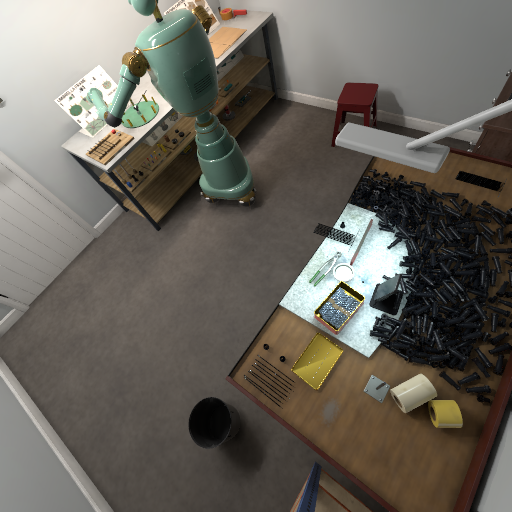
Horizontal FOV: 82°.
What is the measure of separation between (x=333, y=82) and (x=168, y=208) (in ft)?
6.273

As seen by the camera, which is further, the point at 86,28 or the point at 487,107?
the point at 487,107

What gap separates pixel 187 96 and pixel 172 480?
2.225 meters

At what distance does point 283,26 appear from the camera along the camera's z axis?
102.09 inches

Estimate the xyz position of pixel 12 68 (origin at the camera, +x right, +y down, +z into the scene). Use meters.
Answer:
(-1.506, -1.160, 1.828)

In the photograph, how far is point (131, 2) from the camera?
146.8cm

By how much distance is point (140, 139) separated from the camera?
6.701ft

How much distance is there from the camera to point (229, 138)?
7.070ft

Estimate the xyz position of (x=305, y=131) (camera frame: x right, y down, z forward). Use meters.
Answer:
(0.485, -1.220, 2.895)

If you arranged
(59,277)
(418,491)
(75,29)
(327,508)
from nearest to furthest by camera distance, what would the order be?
(418,491)
(327,508)
(75,29)
(59,277)

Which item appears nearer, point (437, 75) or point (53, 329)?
point (437, 75)

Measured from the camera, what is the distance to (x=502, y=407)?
0.917 m

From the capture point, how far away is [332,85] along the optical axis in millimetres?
2765

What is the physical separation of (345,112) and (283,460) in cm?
276.8

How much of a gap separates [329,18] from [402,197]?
184.3 cm

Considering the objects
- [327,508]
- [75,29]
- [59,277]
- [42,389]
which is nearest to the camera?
[327,508]

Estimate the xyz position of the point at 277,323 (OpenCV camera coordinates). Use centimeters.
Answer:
(9.2, 28.9, 126.6)

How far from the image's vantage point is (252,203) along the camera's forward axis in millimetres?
2510

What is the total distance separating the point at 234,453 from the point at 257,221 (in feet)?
5.363

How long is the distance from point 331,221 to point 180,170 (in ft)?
5.039

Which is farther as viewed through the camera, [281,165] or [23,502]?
[281,165]

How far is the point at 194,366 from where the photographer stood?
2.003m

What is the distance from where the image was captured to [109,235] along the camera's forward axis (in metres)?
2.768
